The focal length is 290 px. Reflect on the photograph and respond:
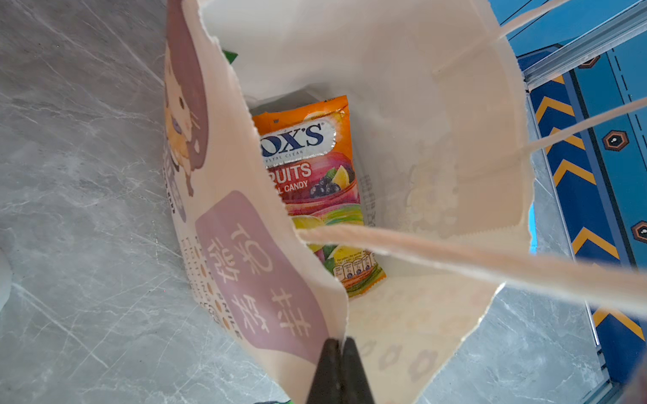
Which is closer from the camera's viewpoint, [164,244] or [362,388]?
[362,388]

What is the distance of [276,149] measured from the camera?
0.825 ft

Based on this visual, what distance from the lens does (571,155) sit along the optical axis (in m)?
0.670

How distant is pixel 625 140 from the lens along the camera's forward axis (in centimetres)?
58.2

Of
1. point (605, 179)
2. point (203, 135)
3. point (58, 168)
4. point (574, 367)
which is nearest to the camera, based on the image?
point (203, 135)

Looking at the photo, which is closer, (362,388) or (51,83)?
(362,388)

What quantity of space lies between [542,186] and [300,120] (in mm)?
642

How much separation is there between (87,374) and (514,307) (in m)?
0.597

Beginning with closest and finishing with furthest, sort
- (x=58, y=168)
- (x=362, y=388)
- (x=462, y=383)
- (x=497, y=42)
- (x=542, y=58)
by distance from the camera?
(x=362, y=388)
(x=497, y=42)
(x=58, y=168)
(x=462, y=383)
(x=542, y=58)

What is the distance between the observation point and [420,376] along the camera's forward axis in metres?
0.134

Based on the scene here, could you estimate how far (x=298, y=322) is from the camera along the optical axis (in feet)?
0.320

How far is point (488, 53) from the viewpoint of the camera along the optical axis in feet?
0.565

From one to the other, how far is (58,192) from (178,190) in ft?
0.668

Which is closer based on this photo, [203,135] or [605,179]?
[203,135]

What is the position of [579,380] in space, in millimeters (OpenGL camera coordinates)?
(509, -331, -540)

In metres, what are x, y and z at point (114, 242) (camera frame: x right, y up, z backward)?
(-0.197, -0.035, -0.290)

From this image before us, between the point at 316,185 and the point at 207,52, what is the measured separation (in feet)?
0.565

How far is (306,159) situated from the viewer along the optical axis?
0.253 meters

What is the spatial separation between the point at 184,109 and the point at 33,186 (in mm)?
266

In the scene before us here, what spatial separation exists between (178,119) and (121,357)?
0.258m

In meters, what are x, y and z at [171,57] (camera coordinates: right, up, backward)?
(-0.055, 0.050, -0.108)

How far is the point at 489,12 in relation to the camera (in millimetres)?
162

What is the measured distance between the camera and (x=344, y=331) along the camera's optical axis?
88 mm
